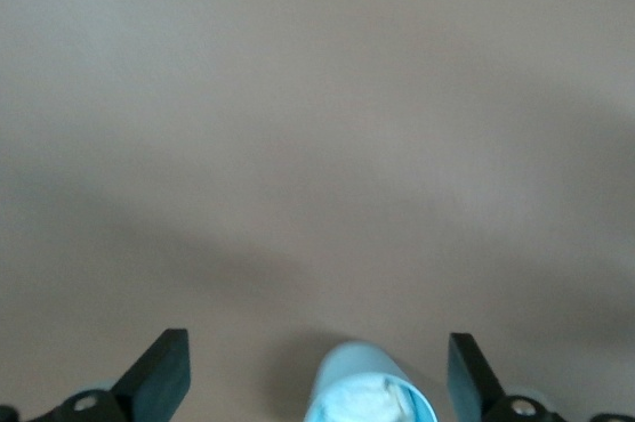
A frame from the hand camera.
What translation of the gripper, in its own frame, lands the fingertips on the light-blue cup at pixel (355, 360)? 1.6 centimeters to the right; 6.5 centimeters down; 12.8 centimeters forward
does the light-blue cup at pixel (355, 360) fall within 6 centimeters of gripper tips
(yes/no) No
